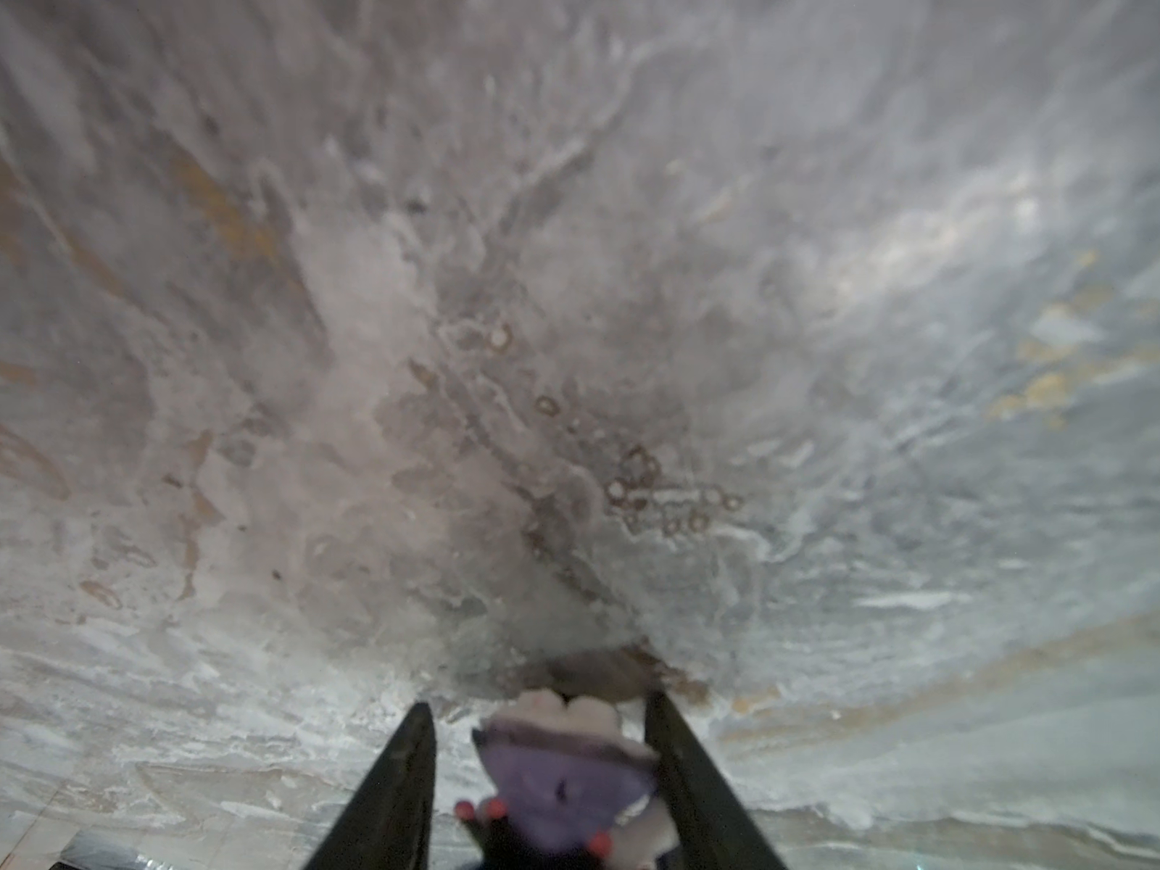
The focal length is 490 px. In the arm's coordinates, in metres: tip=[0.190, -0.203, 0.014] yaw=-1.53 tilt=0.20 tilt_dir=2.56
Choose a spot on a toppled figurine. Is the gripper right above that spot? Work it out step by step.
Toppled figurine: pixel (571, 774)
Going straight down, the gripper lands at: (543, 720)
Gap right in the image ≈ 0.006 m
Gap up in the image ≈ 0.005 m, ignoring height (the point only appears below the landing spot because of the viewpoint)
Image right, in the arm's axes = (cos(yaw), sin(yaw)) = (cos(-1.53), sin(-1.53)) = (0.041, -0.999)
Image up, in the arm's axes = (-sin(yaw), cos(yaw)) = (0.999, 0.041)
Move = gap right × image right + gap up × image up = 0.006 × (0.041, -0.999) + 0.005 × (0.999, 0.041) = (0.005, -0.006) m
Goal = tip + move = (0.190, -0.203) + (0.005, -0.006) = (0.195, -0.209) m
Length of the move = √(0.005² + (-0.006)²) = 0.008 m
Lined up (within 0.02 m)? 0.008 < 0.02, so yes
